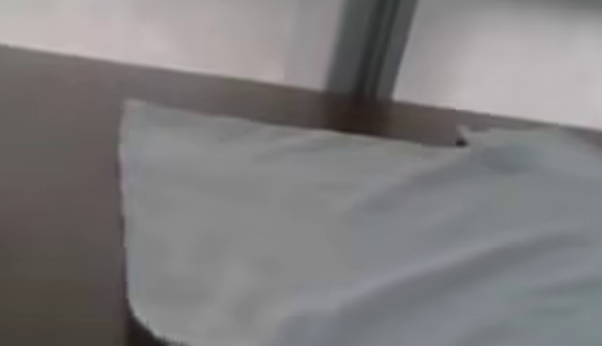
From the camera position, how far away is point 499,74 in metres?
1.056

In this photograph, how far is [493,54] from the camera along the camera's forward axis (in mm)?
1045

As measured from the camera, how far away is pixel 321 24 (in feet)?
3.198

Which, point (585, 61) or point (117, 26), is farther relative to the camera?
point (585, 61)

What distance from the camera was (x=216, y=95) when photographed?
2.277ft

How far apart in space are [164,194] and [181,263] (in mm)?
89

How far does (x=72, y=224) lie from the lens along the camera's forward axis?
41.4 cm

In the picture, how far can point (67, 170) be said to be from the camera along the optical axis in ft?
1.566

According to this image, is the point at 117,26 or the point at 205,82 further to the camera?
the point at 117,26

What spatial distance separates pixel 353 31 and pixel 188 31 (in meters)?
0.223

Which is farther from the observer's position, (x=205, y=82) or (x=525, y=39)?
(x=525, y=39)

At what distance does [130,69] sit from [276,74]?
30.1 cm

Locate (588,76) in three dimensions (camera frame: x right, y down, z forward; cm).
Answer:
(40.5, -13.5, 107.6)

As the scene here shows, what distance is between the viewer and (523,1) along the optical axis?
102.4 centimetres

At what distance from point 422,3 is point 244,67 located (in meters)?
0.257

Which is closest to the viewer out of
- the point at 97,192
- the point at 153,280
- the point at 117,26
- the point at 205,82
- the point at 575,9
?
the point at 153,280

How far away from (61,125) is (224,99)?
0.622ft

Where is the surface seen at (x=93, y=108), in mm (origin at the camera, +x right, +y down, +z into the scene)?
(-178, -55, 596)

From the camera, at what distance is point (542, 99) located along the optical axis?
3.539ft

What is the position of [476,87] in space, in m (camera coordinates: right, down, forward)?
(0.245, -0.120, 1.057)

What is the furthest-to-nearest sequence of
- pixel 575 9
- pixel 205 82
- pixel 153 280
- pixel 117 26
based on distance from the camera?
pixel 575 9
pixel 117 26
pixel 205 82
pixel 153 280

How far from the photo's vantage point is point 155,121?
0.569 metres

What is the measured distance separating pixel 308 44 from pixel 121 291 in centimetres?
67.0
